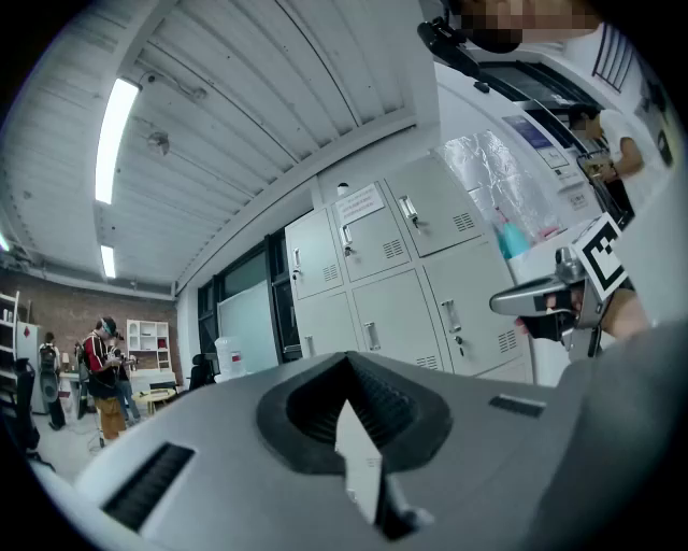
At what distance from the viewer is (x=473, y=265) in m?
0.486

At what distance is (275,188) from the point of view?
169.3 cm

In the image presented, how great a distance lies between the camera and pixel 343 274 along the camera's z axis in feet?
2.303

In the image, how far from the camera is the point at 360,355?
10.1 cm

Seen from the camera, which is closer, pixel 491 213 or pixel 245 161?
pixel 491 213

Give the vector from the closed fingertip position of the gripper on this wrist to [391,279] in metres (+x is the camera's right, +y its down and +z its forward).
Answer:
(0.169, -0.027, 0.499)

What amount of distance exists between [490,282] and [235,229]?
8.510 ft

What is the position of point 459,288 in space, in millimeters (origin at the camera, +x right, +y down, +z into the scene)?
(396, 58, 496)

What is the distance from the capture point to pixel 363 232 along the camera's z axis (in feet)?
2.289

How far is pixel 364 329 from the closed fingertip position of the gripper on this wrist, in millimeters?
539

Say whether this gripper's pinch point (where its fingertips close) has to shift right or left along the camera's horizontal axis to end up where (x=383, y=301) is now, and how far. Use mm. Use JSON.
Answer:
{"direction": "right", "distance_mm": 136}

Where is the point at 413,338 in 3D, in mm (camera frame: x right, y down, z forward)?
(242, 238, 534)

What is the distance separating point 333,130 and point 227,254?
2408 mm

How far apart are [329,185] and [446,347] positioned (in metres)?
1.595

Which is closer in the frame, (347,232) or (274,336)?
(347,232)

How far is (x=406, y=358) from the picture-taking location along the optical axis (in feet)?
1.728

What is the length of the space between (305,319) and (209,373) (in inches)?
136.66

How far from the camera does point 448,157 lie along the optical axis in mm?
653

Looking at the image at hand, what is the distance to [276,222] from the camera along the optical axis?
1.992 m

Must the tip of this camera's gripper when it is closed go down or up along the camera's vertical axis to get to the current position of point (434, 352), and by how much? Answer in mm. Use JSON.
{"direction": "down", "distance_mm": 227}

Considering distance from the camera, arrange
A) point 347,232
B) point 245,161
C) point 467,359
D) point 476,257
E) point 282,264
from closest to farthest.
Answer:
point 467,359
point 476,257
point 347,232
point 245,161
point 282,264

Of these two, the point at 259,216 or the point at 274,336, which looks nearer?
the point at 274,336

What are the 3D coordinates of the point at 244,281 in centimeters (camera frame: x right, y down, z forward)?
(-169.1, 15.2, 245.1)

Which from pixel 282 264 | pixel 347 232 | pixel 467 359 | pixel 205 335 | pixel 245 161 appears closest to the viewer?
pixel 467 359

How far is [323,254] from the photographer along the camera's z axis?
77.0 cm

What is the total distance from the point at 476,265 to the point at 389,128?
154.8 cm

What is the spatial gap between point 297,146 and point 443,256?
171.4 centimetres
